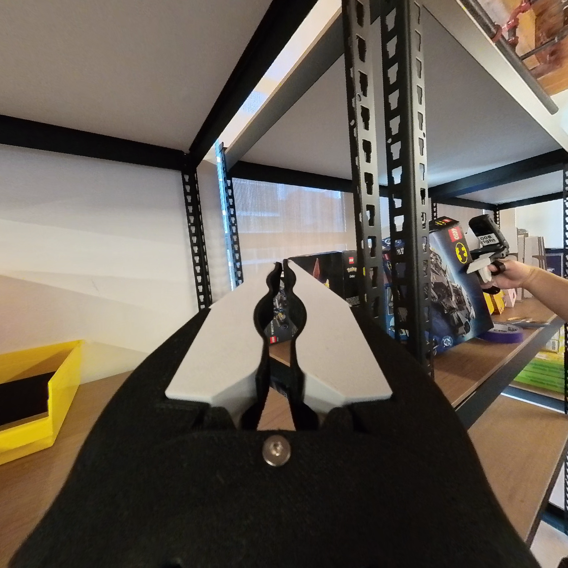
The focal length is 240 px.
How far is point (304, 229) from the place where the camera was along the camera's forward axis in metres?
1.005

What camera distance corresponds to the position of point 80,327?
0.592m

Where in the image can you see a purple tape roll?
(507, 333)

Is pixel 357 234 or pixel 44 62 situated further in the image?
pixel 44 62

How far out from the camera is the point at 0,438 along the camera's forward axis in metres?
0.322

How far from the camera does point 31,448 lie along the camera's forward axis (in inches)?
13.70

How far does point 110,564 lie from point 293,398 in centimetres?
42.1

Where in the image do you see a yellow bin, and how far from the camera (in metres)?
(37, 393), 0.440 metres

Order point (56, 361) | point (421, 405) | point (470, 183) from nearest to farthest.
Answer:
point (421, 405) < point (56, 361) < point (470, 183)

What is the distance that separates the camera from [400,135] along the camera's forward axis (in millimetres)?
295

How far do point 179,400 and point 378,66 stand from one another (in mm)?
553

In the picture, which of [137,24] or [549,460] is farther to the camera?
[549,460]

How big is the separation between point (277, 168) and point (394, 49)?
23.77 inches

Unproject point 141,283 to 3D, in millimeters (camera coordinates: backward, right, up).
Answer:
(-661, -394, 0)

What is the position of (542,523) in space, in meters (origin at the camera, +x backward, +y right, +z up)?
(-1.125, 1.219, -1.131)

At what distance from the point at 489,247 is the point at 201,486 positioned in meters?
0.779

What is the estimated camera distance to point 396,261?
31.8cm

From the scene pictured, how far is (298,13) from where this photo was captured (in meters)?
0.296

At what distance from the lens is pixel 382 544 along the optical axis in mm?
39
